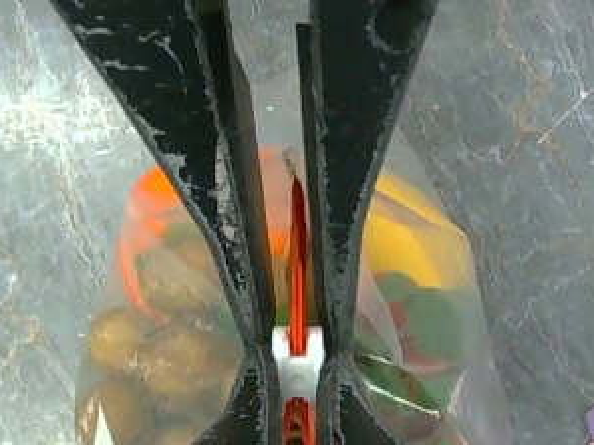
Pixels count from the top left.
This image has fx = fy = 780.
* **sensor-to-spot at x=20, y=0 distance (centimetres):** 40.1
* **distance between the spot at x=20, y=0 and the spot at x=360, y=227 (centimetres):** 32.9
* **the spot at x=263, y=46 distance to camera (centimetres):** 40.4
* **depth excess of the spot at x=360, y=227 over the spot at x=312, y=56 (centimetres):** 2.3
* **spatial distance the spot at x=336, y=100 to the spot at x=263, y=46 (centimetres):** 30.3
